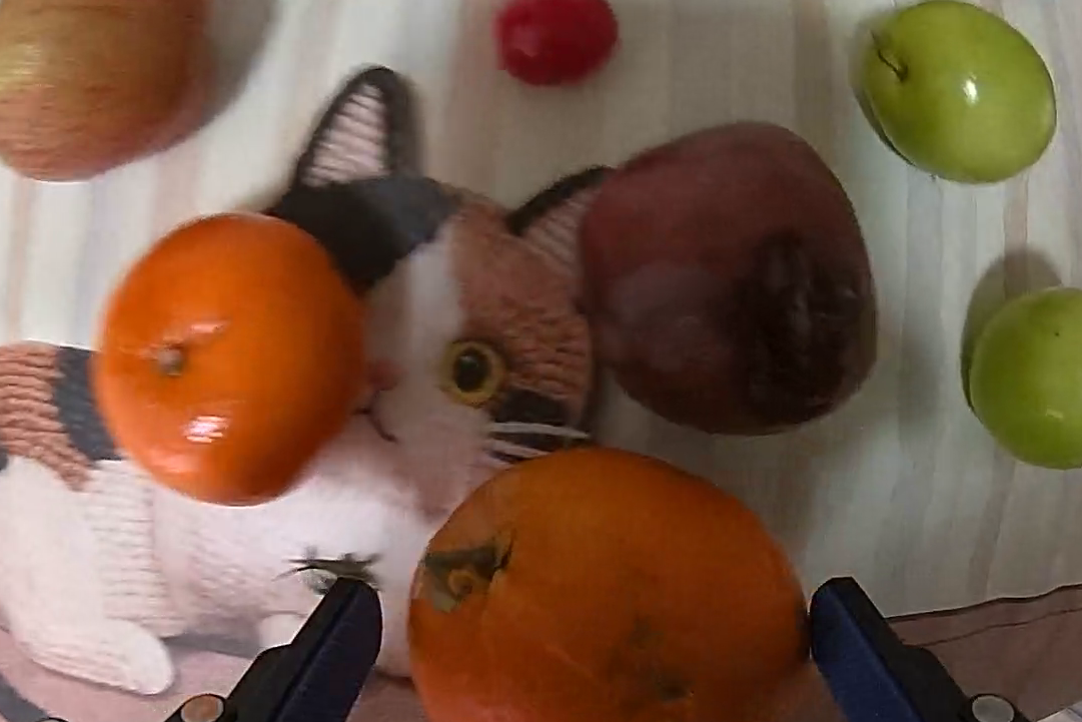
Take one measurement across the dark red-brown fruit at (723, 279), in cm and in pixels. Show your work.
Physical size: about 5.9 cm
Opposite edges: (681, 137), (769, 434)
Apparent size = sqrt((769 - 681)^2 + (434 - 137)^2) = 310 px
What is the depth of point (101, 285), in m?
0.13
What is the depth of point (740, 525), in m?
0.11
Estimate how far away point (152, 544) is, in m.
0.14
